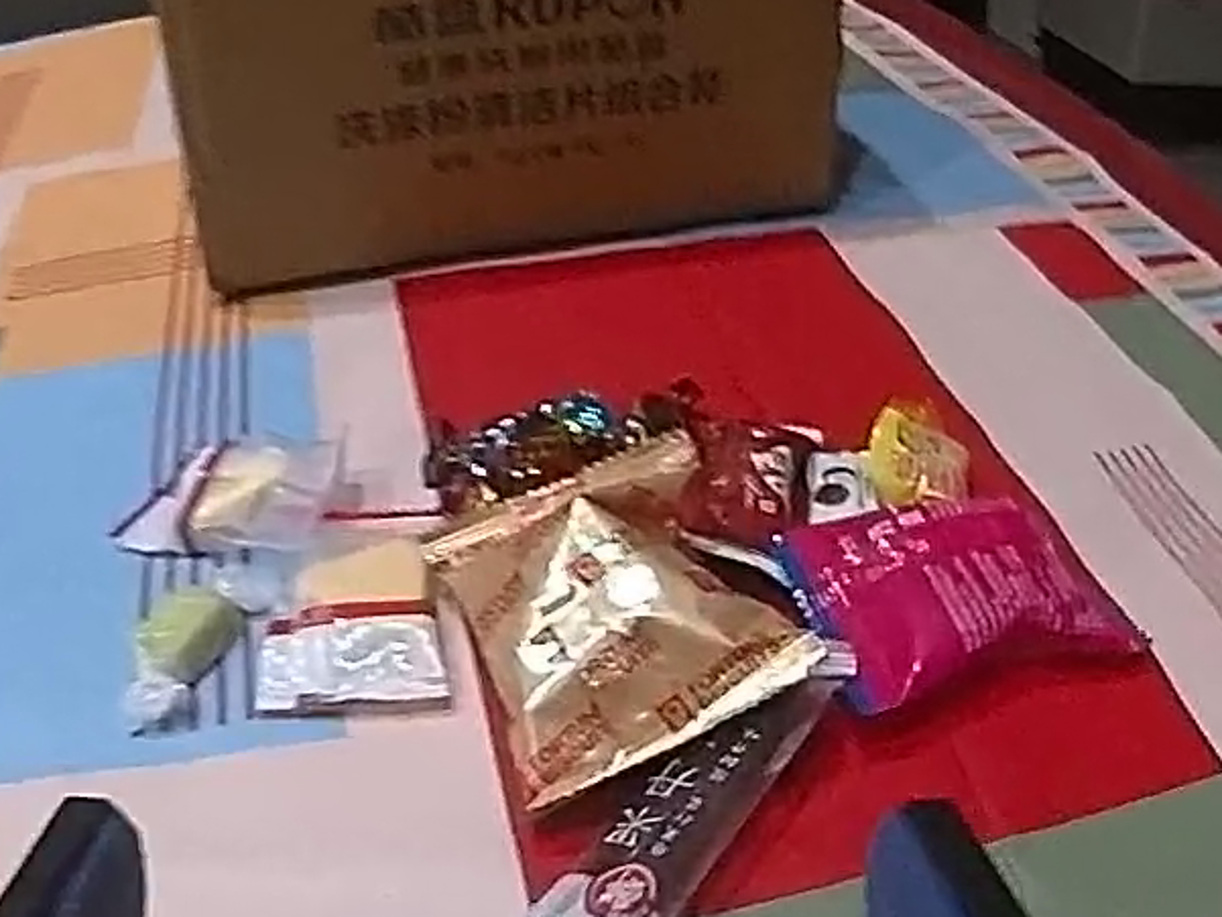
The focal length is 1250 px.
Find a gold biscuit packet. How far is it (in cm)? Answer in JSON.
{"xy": [615, 647], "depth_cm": 24.9}
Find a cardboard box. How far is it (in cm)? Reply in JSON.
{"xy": [523, 13], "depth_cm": 38.4}
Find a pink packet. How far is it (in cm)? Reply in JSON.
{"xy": [920, 590], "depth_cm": 26.1}
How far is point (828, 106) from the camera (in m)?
0.428
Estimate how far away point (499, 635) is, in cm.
26.5
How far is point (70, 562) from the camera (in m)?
0.322
